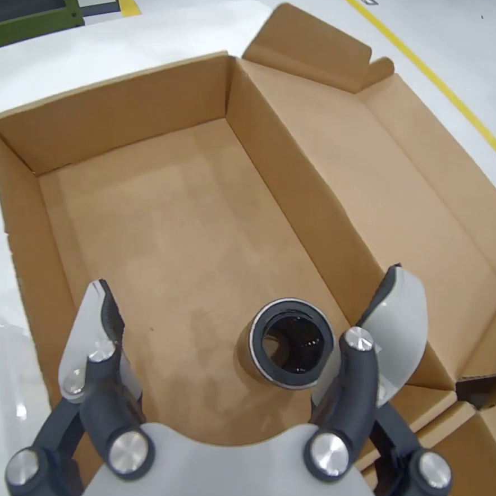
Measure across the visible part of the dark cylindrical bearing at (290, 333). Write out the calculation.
True size ≈ 5.1 cm
Opposite edges: (267, 381), (306, 302)
Size in pixels = sqrt((306 - 267)^2 + (381 - 302)^2) = 88 px
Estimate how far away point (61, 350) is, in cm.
16.7
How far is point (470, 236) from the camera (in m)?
0.292
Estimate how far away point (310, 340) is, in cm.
16.9
